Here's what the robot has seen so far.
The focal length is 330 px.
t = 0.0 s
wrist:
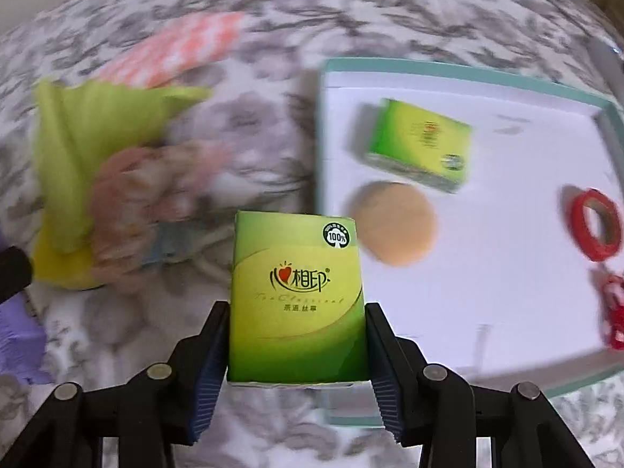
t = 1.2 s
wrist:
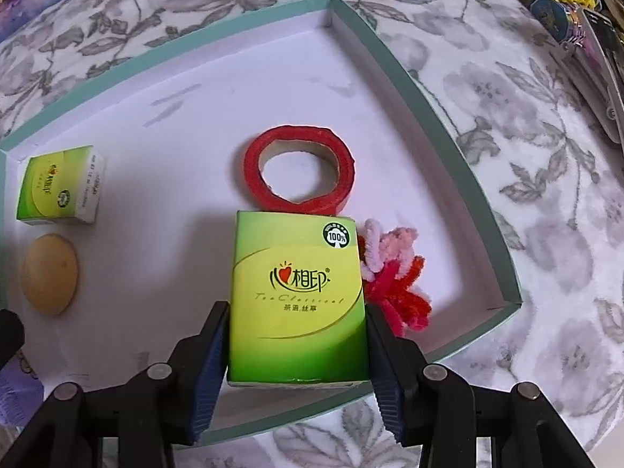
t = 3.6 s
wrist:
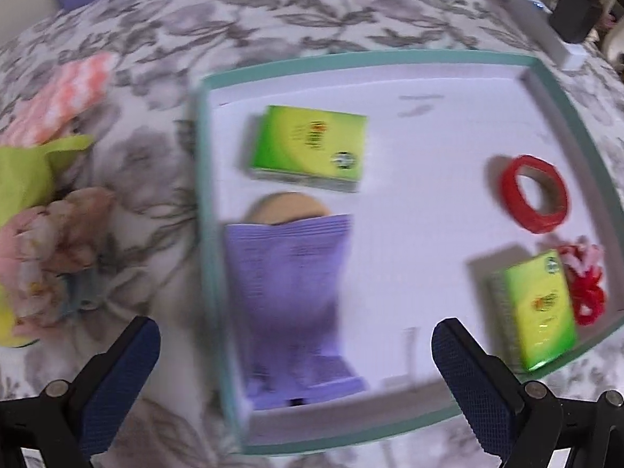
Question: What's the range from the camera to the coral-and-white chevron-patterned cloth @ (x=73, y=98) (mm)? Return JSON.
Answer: {"result_mm": 152}

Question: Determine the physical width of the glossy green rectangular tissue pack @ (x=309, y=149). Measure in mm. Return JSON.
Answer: {"result_mm": 62}

